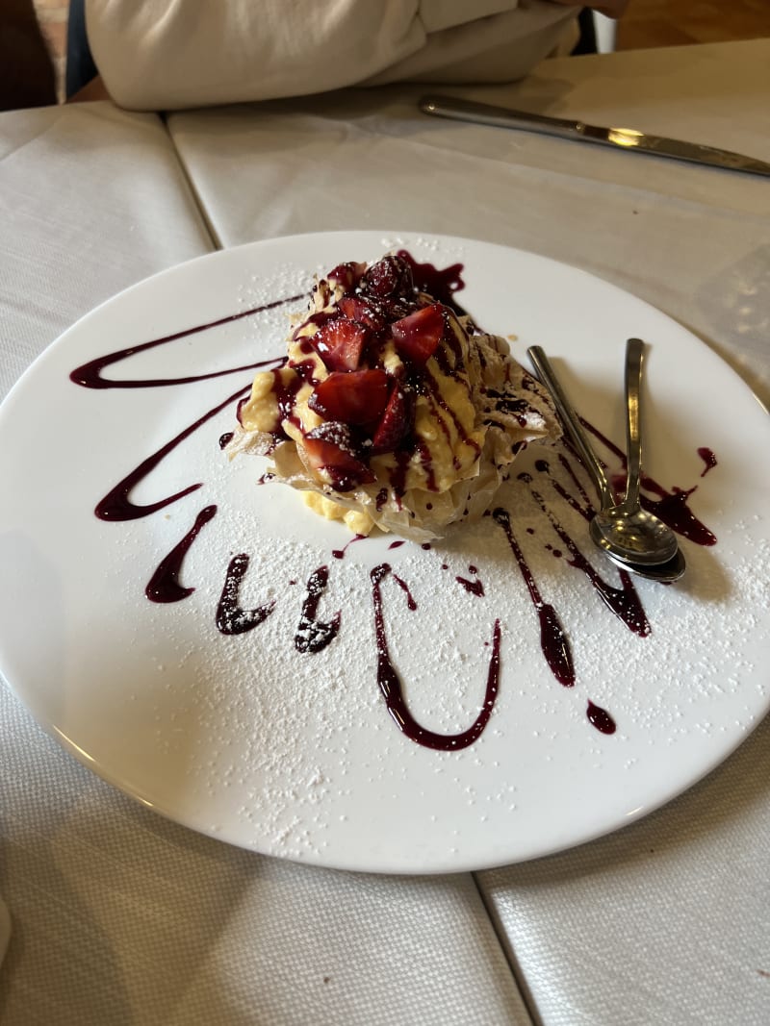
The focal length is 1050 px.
Input: Quick check: width of the dessert at (x=394, y=407) (meters)?
Output: 0.11
Input: Along whichever side is longest, how long is the strawberry piece at (x=351, y=396) (meters)?
Output: 0.03
Input: Please compute the straight-line distance between the dessert at (x=394, y=407) and the spoon handle at (x=631, y=421). (in meters)
Output: 0.12
